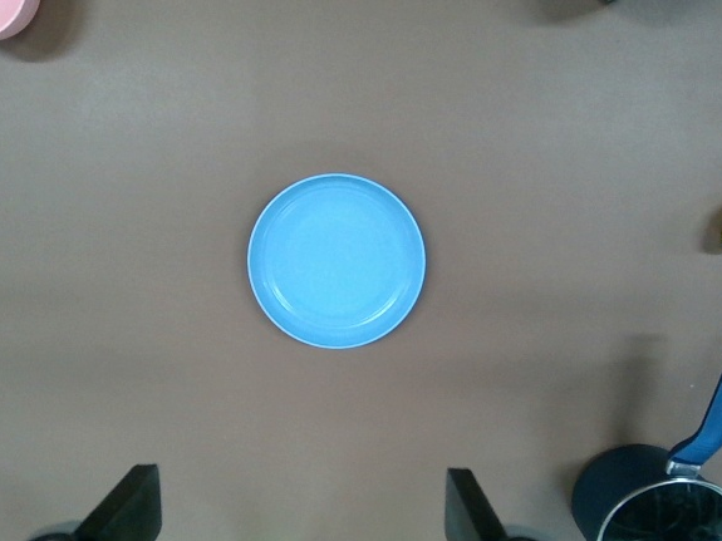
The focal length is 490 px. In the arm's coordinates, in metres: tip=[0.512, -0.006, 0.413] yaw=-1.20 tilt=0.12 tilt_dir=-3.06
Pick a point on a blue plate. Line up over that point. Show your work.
Blue plate: pixel (337, 260)
Where the gripper would land: (339, 271)
Error right in the image ~ -0.003 m
Error up in the image ~ 0.013 m
Image right, in the arm's axes = (cos(yaw), sin(yaw)) = (cos(-1.20), sin(-1.20)) = (0.362, -0.932)
Image up, in the arm's axes = (-sin(yaw), cos(yaw)) = (0.932, 0.362)
Move = error right * image right + error up * image up = -0.003 * (0.362, -0.932) + 0.013 * (0.932, 0.362) = (0.011, 0.008) m
Goal = tip + move = (0.512, -0.006) + (0.011, 0.008) = (0.523, 0.002) m
Length of the move = sqrt(0.011**2 + 0.008**2) = 0.014 m
Already lined up (within 0.02 m)? 0.014 < 0.02, so yes
